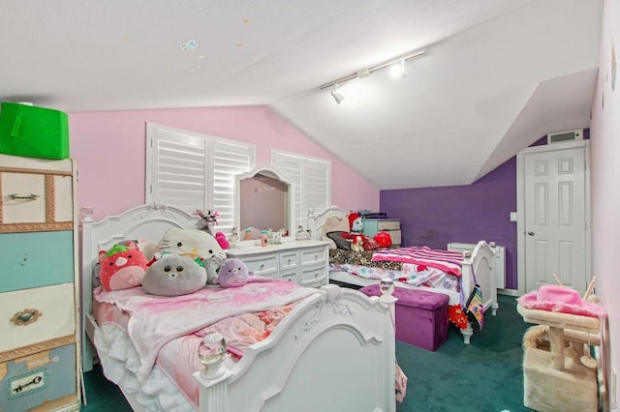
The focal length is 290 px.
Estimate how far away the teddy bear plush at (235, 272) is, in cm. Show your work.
Endpoints: (217, 274), (251, 274)
Physical size ≈ 23.4 cm
Size in pixels = 251 - 217 = 34 px
Depth = focal length * physical size / size in pixels = 290 * 23.4 / 34 = 199.6 cm
